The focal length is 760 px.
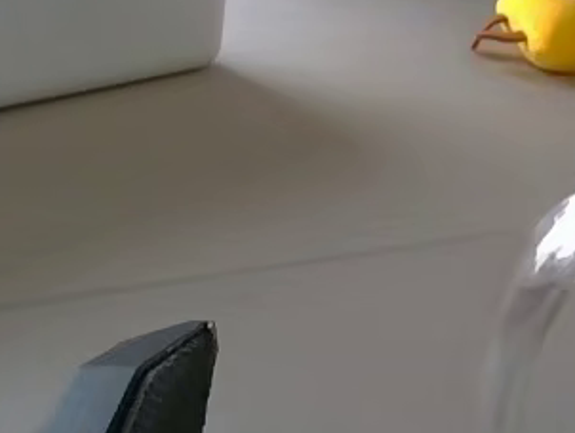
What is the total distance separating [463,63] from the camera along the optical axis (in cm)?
43.4

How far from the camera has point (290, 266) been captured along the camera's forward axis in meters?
0.229

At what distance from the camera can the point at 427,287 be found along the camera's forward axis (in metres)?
0.219

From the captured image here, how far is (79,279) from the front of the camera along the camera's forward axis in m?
0.217

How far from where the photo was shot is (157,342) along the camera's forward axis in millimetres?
91

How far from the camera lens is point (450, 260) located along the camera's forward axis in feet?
0.764

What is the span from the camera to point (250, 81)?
1.256 feet
